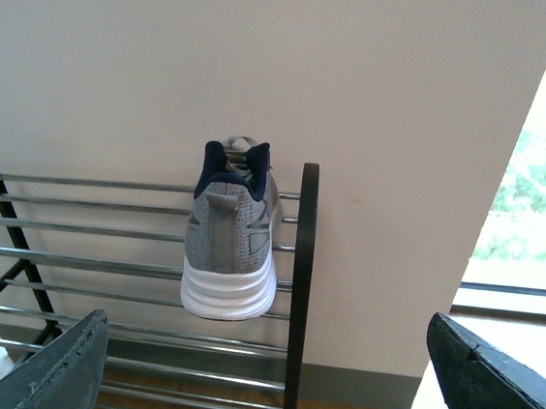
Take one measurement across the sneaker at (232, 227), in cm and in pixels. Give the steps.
Actual span ≈ 7.1 cm
Edges: (188, 224), (272, 231)
Span in pixels = √((272 − 188)² + (231 − 224)²) = 84 px
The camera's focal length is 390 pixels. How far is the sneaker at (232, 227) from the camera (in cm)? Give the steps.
Distance = focal length × actual span / span in pixels = 390 × 7.1 / 84 = 33.0 cm
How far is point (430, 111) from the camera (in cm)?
48.4
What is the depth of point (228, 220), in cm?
30.1
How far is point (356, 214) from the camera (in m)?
0.566
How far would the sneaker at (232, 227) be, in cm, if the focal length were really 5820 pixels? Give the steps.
Distance = focal length × actual span / span in pixels = 5820 × 7.1 / 84 = 491.9 cm
